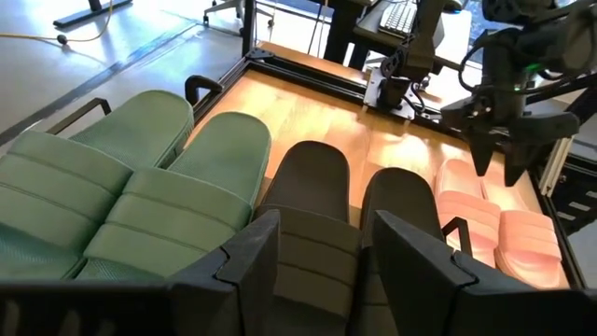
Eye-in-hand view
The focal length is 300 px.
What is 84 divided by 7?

84 divided by 7 is 12.

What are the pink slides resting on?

A wooden surface

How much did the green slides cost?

The photo can't tell me what the green slides cost.

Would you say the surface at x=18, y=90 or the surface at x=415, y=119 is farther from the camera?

When the surface at x=18, y=90 and the surface at x=415, y=119 are compared by camera distance, the farther is the surface at x=18, y=90.

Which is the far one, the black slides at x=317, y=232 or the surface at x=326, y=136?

Comparing the black slides at x=317, y=232 with the surface at x=326, y=136, the object at greater depth is the surface at x=326, y=136.

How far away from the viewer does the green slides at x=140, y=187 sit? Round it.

The green slides at x=140, y=187 appears at a camera distance of 0.20 m.

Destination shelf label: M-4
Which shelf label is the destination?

The destination shelf label is M-4.

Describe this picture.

Green, dark and pink slides are lined up on a wooden surface, with black gripper fingers in front and a robot arm and keyboard behind.

